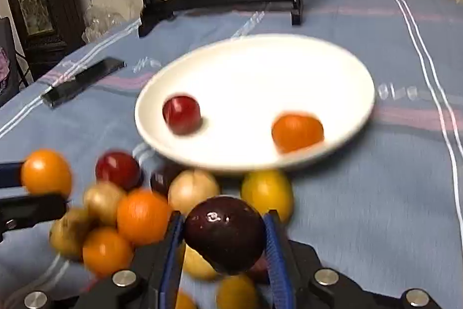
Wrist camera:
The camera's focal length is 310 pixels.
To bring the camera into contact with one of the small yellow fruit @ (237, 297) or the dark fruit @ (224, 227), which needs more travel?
the small yellow fruit
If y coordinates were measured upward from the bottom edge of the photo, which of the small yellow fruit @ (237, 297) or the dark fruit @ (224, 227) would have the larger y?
the dark fruit
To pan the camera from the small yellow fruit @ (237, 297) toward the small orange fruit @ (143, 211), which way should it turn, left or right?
left
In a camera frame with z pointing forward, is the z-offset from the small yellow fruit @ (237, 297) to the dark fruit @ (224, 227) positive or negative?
negative
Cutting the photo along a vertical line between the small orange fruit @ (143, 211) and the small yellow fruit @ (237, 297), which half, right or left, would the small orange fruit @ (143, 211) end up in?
left
